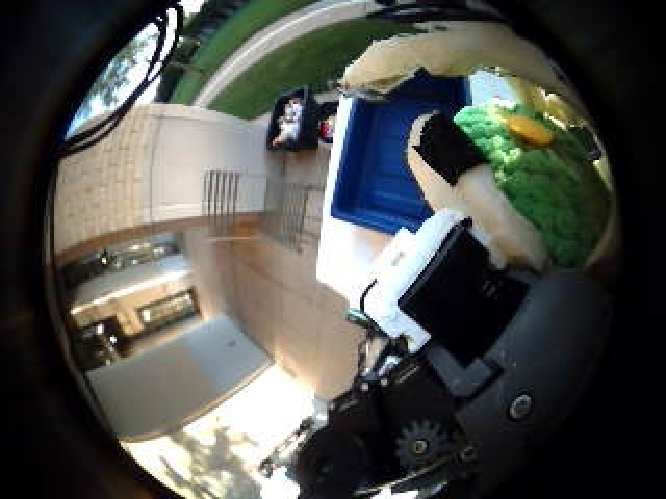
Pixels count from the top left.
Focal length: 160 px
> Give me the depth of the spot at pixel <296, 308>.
The camera is 182.7 cm from the spot at pixel <296, 308>.
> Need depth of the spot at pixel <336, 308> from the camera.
I'd say 152.1 cm.
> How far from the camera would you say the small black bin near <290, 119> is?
About 107.8 cm from the camera.
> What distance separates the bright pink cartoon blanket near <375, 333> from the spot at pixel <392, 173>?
I'd need a view that shows the bright pink cartoon blanket, and this one doesn't.
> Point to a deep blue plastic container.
<390, 156>
